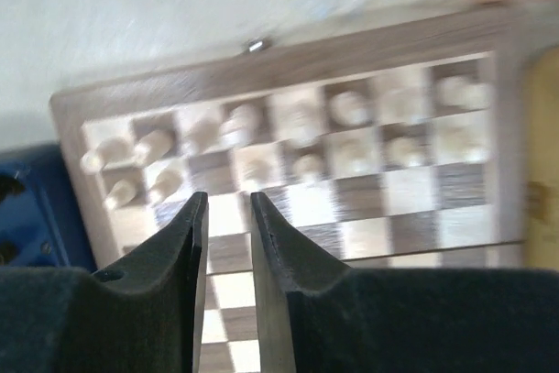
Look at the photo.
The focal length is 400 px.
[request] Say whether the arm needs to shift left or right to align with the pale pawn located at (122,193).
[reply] left
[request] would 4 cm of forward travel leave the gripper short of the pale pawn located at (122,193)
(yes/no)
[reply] yes
